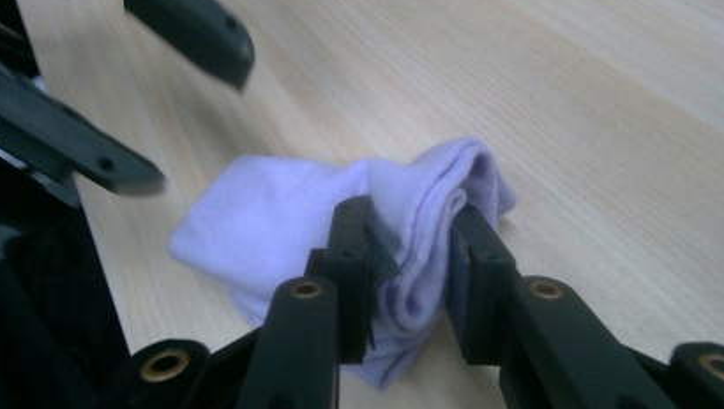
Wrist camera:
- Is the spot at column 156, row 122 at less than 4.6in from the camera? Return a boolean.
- false
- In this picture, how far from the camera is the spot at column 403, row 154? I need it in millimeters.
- 136mm
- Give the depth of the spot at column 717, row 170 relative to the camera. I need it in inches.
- 4.3in
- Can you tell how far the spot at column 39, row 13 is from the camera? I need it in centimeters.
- 23.6cm
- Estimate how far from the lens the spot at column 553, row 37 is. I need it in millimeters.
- 140mm
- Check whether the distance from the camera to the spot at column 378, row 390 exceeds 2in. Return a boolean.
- true
